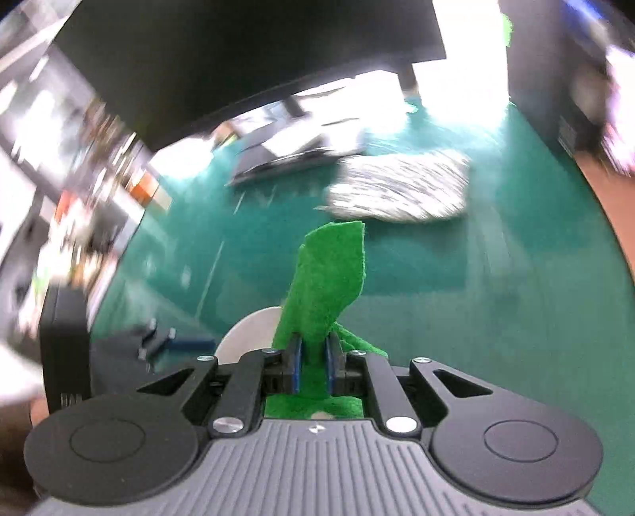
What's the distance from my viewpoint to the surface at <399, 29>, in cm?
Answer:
23.8
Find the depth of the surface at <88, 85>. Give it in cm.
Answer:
31.7
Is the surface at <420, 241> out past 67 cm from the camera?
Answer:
No.
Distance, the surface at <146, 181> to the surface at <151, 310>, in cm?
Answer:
39.5
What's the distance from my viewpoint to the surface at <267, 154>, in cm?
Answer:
45.1
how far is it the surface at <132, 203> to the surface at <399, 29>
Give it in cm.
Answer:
59.8
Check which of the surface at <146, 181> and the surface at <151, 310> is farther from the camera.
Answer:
surface at <146, 181>
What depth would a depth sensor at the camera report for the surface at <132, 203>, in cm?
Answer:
55.9
